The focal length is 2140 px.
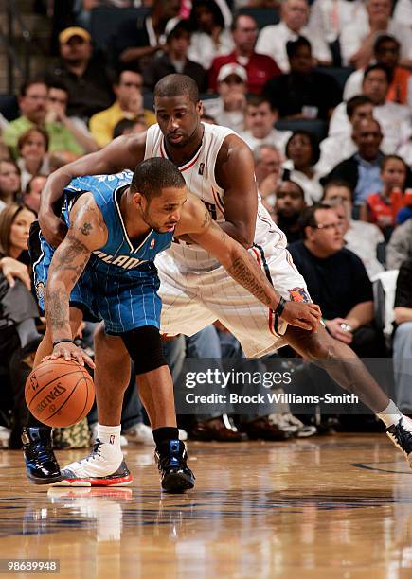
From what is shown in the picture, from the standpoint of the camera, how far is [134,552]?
18.6ft

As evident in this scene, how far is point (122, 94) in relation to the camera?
18.7 meters

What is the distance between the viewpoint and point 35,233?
9.81 meters

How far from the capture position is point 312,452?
12.0m

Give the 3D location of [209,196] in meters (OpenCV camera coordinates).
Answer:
(0.02, -0.42, 9.63)

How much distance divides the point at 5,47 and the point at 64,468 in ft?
40.6

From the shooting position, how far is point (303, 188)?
1723 cm

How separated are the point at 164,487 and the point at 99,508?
2.84 ft

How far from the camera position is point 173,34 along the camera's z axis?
800 inches

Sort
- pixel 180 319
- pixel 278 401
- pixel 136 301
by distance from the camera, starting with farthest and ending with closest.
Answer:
pixel 278 401
pixel 180 319
pixel 136 301

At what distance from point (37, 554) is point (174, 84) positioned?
376 centimetres

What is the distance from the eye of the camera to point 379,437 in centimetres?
1393

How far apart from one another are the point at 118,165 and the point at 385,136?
9930mm

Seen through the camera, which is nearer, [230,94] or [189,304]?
[189,304]

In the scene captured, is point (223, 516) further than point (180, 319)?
No

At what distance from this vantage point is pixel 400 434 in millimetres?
8750

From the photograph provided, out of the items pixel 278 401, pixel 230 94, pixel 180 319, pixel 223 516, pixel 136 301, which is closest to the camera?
pixel 223 516

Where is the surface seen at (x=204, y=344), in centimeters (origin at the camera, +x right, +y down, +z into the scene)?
(-1, 36, 1383)

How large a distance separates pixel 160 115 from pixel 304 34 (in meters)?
12.4

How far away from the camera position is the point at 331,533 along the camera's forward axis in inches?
245

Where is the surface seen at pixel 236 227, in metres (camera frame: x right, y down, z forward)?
(0.13, -0.27, 9.24)

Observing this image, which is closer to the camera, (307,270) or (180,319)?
(180,319)

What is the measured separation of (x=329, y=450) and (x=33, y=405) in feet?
15.2
